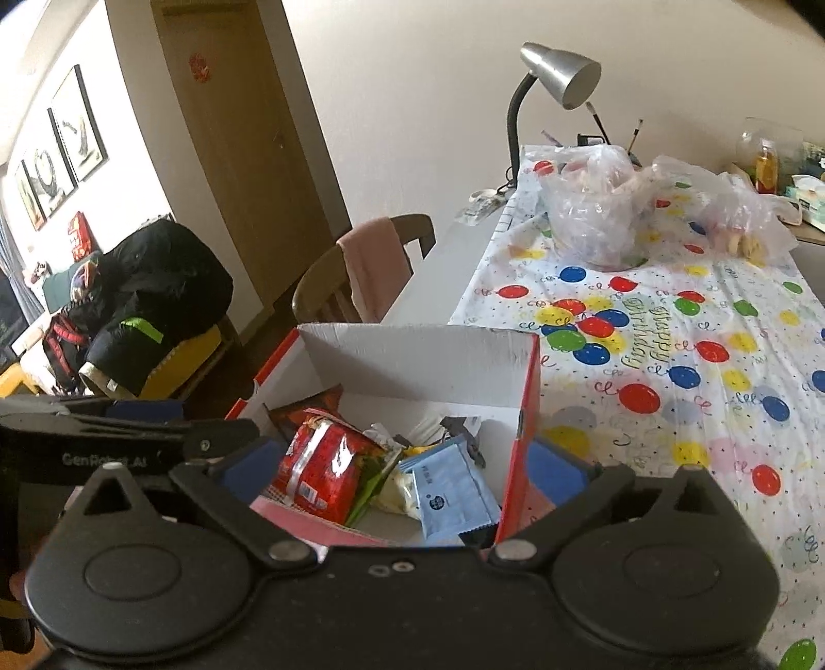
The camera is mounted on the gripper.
Because of the balloon-print cloth located at (694, 354), which side of the frame is the risky lane, left or right?
A) left B) right
B

If the balloon-print cloth located at (694, 354) swapped spots with whatever lies at the centre of the frame, would the centre item head left or right?
A) right B) left
A

